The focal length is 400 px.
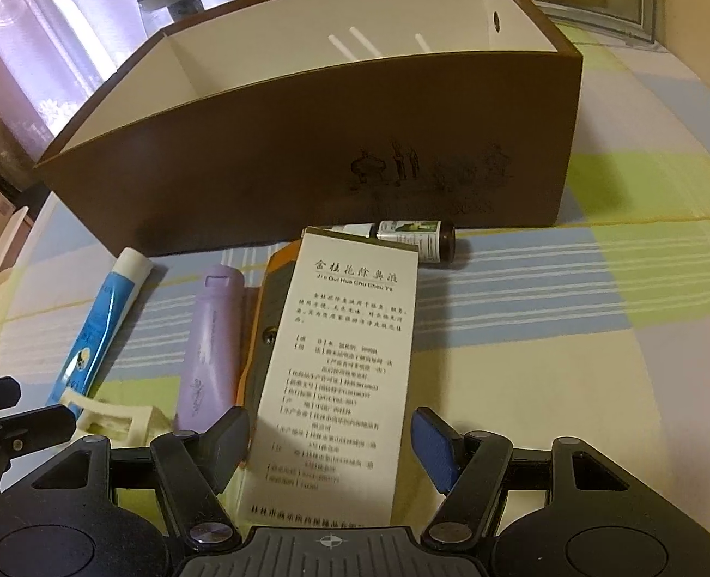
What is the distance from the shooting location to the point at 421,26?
13.63 inches

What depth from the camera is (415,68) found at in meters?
0.16

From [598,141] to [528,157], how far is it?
0.14 m

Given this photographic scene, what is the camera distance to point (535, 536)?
5.2 cm

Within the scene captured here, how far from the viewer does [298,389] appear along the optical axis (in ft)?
0.53

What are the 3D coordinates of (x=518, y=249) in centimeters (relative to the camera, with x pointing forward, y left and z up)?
(23.4, -9.9, 2.4)

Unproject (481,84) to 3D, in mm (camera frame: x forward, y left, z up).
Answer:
(164, -59, 94)

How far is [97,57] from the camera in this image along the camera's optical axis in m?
1.12

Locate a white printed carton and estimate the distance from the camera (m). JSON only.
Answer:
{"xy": [337, 376], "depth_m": 0.166}

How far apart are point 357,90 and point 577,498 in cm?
17.7

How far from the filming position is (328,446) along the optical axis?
0.15 meters

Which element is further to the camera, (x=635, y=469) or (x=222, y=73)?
(x=222, y=73)

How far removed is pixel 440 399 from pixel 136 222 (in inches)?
9.32

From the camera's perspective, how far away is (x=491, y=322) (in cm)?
21.2

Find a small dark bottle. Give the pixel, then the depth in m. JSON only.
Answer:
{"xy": [418, 241], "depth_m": 0.226}

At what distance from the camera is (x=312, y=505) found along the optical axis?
136 millimetres

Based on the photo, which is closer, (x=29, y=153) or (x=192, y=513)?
(x=192, y=513)

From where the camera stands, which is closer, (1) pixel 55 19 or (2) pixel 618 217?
(2) pixel 618 217

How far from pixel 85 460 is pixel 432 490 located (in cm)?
14.9
